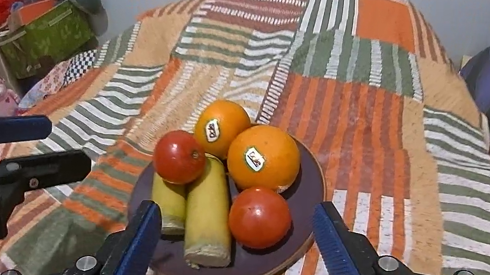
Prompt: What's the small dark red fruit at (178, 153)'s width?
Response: I'd estimate 46 millimetres.

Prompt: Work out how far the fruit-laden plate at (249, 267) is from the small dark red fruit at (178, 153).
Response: Close to 113 millimetres.

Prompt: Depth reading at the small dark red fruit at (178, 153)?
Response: About 240 millimetres from the camera.

